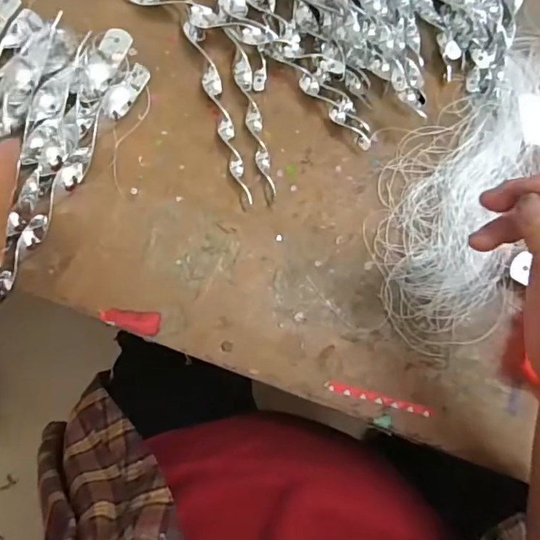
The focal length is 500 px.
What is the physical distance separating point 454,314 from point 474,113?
0.179 metres

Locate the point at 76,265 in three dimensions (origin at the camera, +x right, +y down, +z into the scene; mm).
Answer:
(-157, -5, 393)

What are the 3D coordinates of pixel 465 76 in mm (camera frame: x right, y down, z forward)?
(175, -178, 457)

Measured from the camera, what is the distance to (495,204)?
0.300 meters

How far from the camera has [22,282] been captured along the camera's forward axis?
0.381m

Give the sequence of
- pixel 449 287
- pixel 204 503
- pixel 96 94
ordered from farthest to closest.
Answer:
pixel 449 287
pixel 96 94
pixel 204 503

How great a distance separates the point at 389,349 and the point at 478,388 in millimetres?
75

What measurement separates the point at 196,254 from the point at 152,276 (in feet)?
0.130

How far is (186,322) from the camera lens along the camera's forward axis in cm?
40.0

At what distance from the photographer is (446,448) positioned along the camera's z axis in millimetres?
410

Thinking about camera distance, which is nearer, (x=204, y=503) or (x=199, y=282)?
(x=204, y=503)

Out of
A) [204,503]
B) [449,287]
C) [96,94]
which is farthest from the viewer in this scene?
[449,287]

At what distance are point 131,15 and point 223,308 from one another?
27.6cm

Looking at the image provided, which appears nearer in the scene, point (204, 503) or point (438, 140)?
point (204, 503)

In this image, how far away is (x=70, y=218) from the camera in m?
0.397

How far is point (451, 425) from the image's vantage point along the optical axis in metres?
0.413

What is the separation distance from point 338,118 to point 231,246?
0.146 m

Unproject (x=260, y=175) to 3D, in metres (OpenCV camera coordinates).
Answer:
(-0.009, -0.082, 0.420)

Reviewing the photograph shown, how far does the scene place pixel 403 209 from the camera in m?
0.435

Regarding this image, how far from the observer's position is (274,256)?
16.31 inches

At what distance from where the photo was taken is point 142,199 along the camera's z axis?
0.409 m

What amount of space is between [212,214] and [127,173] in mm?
79

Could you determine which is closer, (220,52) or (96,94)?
(96,94)
